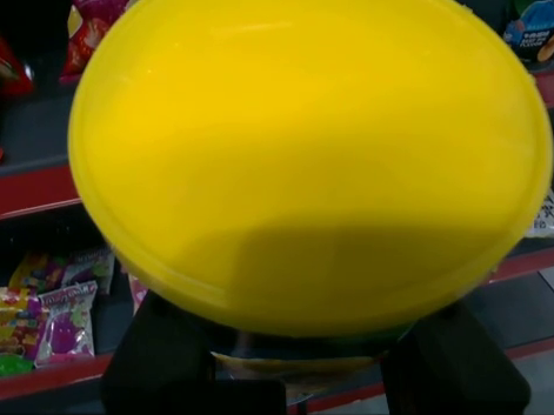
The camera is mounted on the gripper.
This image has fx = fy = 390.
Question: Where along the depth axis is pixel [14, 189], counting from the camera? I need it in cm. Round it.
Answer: Maybe 36 cm.

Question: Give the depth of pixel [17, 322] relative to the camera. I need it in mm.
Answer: 702 mm or so.

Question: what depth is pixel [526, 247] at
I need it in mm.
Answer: Approximately 748 mm.

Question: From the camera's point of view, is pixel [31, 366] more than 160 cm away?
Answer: Nope

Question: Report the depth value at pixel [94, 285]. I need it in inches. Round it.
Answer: Looks like 28 in.

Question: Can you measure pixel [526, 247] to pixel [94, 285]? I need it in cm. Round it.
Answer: About 83 cm apart.

